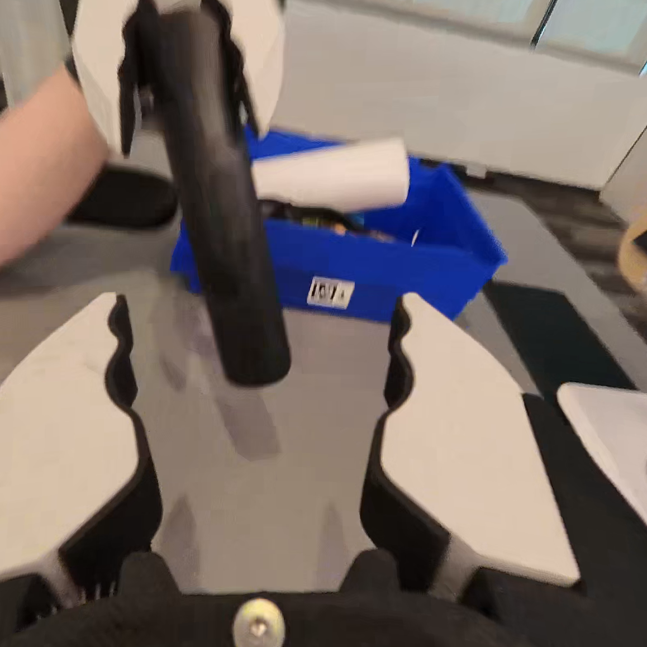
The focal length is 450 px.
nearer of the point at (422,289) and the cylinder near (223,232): the cylinder near (223,232)
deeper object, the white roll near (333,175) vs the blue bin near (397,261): the white roll
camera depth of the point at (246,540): 28 centimeters
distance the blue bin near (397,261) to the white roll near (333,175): 14 centimeters
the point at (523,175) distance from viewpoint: 325 centimeters
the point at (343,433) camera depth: 36 centimeters
